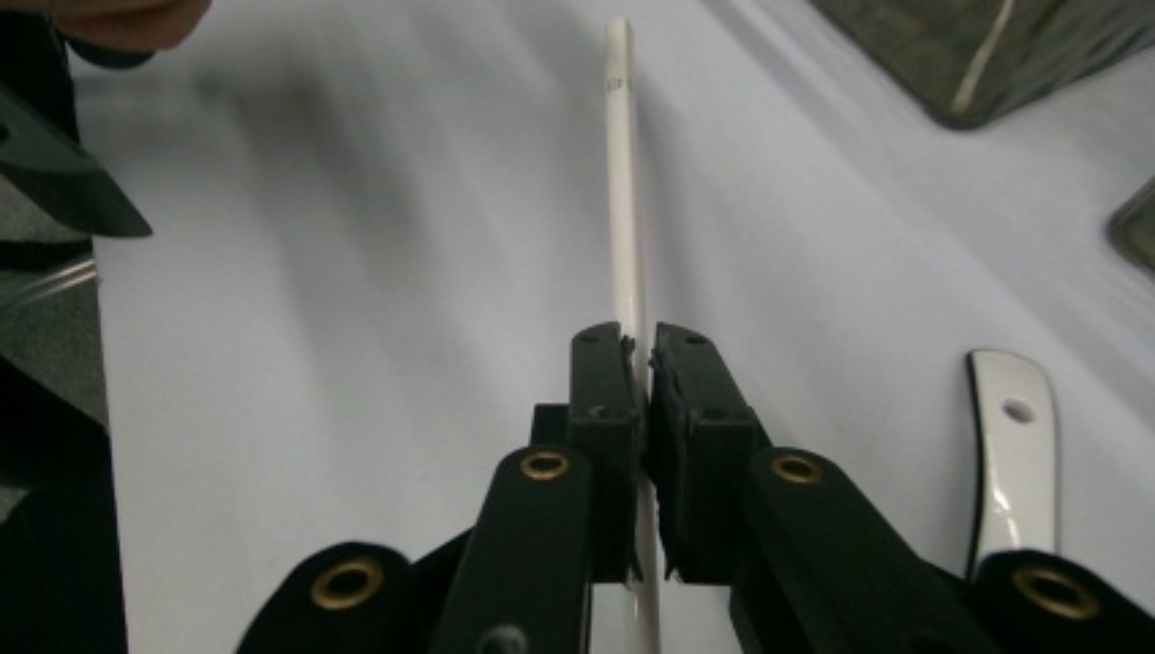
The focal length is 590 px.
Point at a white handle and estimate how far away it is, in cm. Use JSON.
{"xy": [1011, 450], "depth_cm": 12.4}
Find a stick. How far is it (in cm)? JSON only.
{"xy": [622, 178], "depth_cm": 12.6}
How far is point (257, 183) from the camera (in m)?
0.203
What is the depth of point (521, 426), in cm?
15.2
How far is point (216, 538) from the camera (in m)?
0.148
